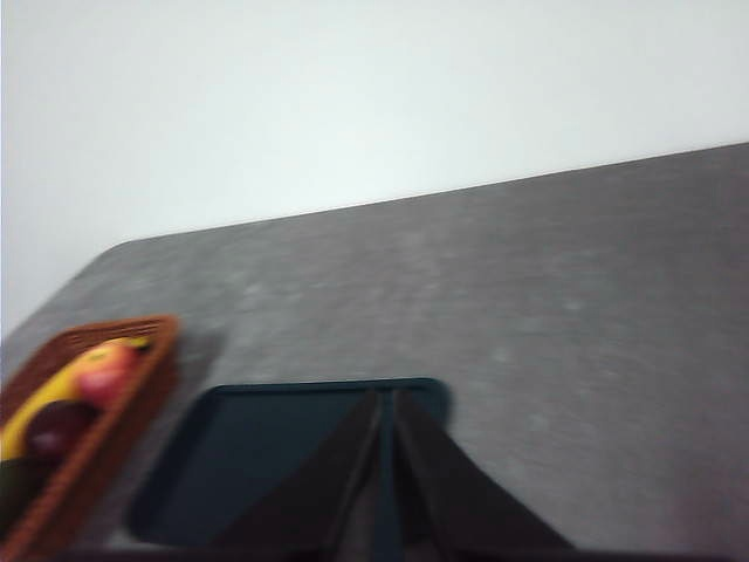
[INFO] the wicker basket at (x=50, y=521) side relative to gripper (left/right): Left.
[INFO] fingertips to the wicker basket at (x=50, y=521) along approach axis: 21.9 centimeters.
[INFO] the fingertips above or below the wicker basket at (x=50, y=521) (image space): Above.
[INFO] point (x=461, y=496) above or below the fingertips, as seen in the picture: Below.
